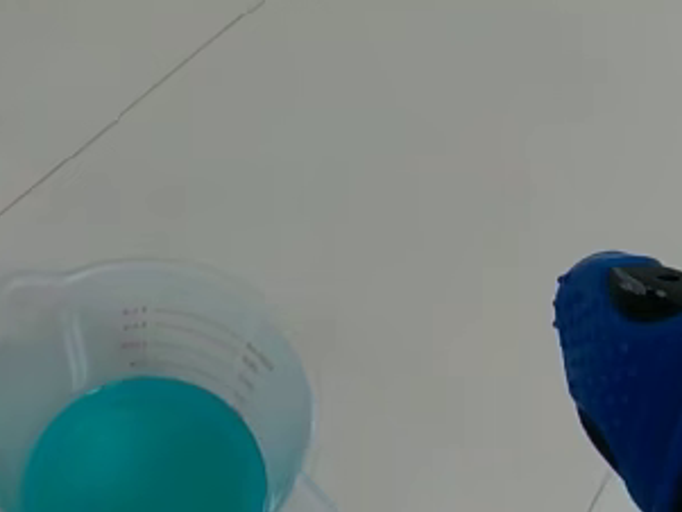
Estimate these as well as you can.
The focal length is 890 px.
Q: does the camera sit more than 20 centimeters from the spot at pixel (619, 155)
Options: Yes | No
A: Yes
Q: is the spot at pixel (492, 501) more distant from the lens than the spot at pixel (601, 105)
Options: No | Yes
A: No
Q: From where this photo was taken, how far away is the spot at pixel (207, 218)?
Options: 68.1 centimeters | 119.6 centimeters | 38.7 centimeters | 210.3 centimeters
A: 38.7 centimeters
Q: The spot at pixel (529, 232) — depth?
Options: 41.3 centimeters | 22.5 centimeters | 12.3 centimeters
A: 41.3 centimeters
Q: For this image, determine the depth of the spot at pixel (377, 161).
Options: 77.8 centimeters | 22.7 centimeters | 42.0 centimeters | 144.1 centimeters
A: 42.0 centimeters
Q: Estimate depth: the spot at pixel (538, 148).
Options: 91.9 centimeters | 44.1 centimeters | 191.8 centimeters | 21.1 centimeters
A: 44.1 centimeters
